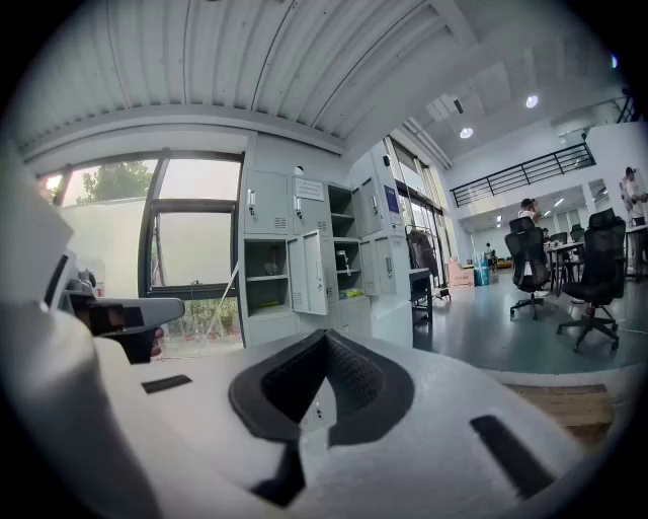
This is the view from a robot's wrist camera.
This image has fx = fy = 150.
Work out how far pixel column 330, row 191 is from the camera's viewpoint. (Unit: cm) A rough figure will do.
117 cm
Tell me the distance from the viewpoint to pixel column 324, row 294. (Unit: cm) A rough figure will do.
70 cm
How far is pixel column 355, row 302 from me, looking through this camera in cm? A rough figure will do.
108 cm
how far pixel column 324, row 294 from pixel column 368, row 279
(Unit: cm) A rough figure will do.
54 cm
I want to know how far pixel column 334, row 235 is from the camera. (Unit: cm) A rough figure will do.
142 cm
